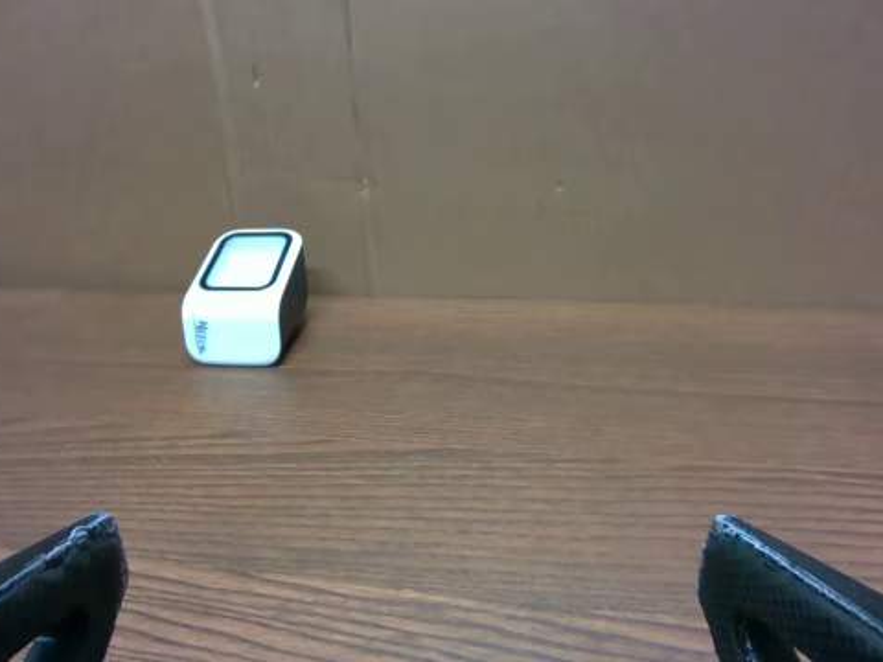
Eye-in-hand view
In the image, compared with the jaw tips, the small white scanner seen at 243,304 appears higher.
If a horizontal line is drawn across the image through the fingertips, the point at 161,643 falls below it.
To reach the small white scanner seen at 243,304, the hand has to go left.
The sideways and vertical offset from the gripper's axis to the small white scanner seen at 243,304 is 143 mm left and 122 mm down.
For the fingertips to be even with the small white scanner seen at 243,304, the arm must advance 399 mm.
